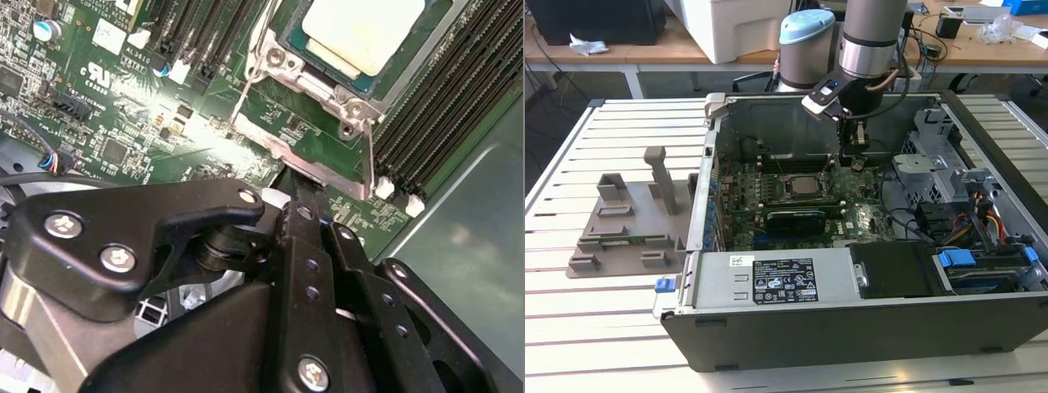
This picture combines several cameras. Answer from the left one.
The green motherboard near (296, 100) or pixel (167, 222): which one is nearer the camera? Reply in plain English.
Looking at the green motherboard near (296, 100) and pixel (167, 222), what sits nearer the lens is pixel (167, 222).
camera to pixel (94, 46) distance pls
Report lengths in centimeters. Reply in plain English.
The distance between the lens and pixel (94, 46) is 18.8 centimeters.
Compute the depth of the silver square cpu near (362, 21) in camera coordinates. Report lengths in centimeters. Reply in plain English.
The distance between the lens and the silver square cpu near (362, 21) is 17.1 centimeters.
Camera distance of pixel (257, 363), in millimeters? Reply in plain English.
Pixel (257, 363) lies at roughly 70 millimeters from the camera.
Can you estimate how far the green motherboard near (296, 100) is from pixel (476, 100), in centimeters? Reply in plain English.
The 3D distance between pixel (476, 100) and the green motherboard near (296, 100) comes to 9.2 centimeters.
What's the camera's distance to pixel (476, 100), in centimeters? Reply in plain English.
Pixel (476, 100) lies at roughly 19.0 centimeters from the camera.
